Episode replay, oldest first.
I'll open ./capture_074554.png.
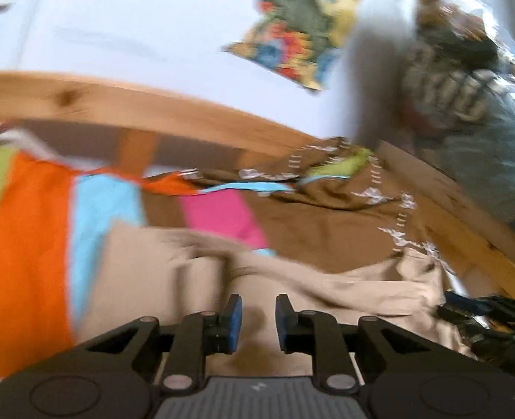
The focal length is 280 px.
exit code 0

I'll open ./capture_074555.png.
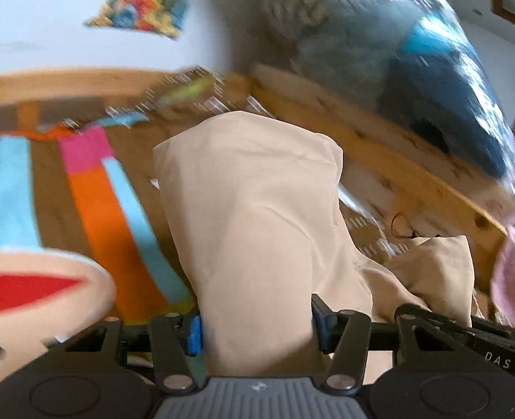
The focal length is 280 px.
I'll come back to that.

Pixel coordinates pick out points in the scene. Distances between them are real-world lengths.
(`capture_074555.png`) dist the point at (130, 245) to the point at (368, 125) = 51.1cm
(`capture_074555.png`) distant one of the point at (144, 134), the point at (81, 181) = The point at (144, 134)
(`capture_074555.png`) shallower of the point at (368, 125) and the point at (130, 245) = The point at (130, 245)
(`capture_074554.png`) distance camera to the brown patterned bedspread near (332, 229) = 42.2cm
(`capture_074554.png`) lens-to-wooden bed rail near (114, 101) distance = 30.6cm
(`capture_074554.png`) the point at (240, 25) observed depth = 39.9cm
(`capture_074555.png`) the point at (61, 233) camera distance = 30.0cm
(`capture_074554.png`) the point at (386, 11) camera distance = 51.1cm
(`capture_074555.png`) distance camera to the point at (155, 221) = 38.0cm
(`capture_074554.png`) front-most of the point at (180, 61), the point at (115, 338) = The point at (115, 338)
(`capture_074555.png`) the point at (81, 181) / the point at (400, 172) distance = 57.6cm
